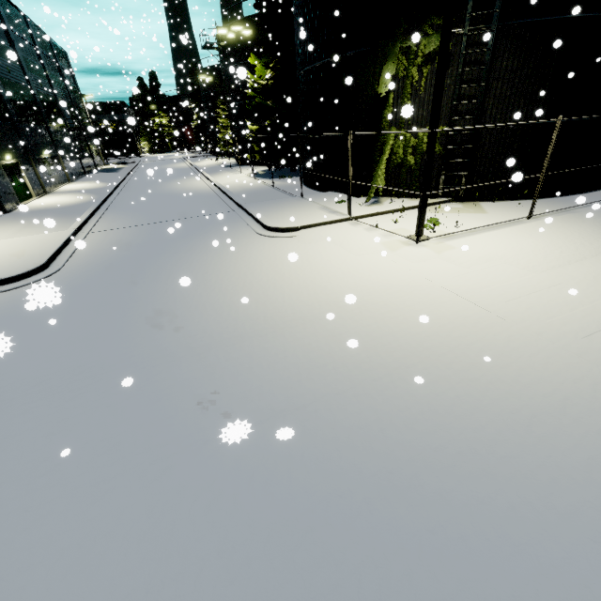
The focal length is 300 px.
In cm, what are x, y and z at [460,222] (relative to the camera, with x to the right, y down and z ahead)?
(585, -287, 1098)

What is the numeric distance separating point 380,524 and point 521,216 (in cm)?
1222

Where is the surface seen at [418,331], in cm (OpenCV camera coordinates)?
(222, 57, 566)

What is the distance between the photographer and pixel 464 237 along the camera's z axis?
9602 millimetres

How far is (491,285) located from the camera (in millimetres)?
7023

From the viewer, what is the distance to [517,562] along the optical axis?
8.70ft

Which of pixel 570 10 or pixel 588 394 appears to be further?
pixel 570 10

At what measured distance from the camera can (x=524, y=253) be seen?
8234 millimetres

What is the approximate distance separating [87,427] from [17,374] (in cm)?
235

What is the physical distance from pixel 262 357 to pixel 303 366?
0.78 metres

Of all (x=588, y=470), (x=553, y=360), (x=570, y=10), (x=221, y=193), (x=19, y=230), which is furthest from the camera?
(x=221, y=193)

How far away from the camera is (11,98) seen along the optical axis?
2327cm

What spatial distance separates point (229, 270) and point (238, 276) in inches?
21.8

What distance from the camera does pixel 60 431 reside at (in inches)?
165

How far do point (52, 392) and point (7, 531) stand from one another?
2.19m

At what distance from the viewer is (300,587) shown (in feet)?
8.58

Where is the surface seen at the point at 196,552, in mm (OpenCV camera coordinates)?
(-993, 2412, 2875)

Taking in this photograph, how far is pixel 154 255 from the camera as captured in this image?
33.7ft

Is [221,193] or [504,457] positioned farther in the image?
[221,193]

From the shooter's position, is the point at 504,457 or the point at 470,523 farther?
the point at 504,457

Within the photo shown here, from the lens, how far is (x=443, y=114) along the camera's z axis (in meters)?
12.2

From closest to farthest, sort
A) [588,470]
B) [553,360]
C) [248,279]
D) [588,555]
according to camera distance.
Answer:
[588,555]
[588,470]
[553,360]
[248,279]

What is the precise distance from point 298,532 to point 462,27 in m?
15.6
